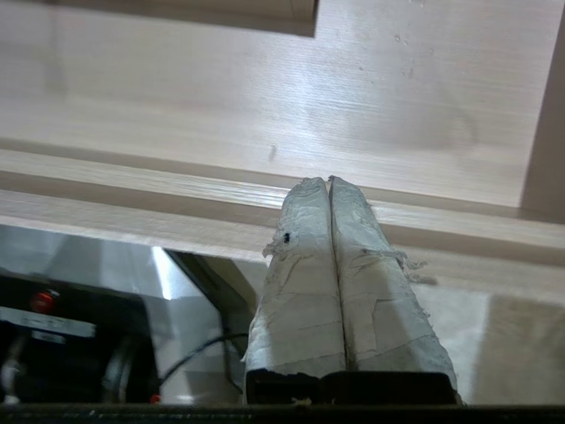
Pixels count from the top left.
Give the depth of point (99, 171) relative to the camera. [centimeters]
about 42.6 centimeters
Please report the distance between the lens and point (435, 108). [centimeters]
about 39.1 centimeters
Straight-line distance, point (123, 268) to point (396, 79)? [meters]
about 0.375 meters
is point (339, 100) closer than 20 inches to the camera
yes
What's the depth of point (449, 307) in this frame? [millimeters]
about 658 millimeters
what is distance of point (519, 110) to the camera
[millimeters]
about 384 millimeters
